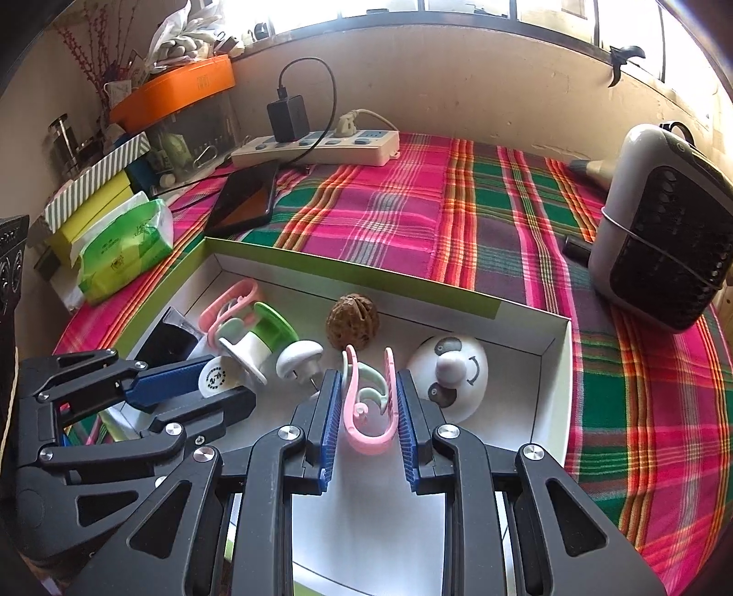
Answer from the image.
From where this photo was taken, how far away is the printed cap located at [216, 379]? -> 12.7 centimeters
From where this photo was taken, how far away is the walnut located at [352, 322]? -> 13.3 centimeters
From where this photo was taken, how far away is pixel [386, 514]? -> 9.8 centimeters
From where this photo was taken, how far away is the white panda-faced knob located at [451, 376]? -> 11.3 centimeters
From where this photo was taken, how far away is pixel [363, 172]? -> 29.3 centimeters
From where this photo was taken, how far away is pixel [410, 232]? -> 21.3 centimeters
